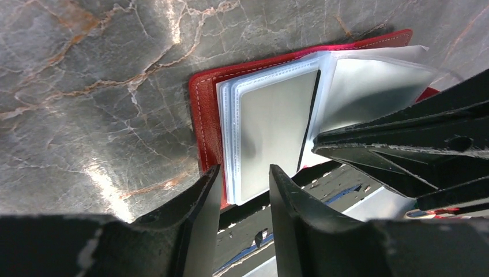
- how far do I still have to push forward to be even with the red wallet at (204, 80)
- Approx. 0.5 inches.
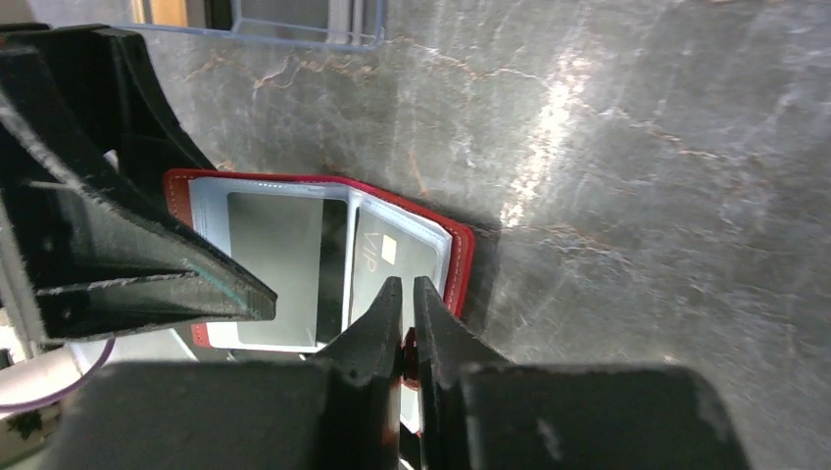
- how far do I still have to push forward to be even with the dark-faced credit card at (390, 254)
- Approx. 1.2 inches.
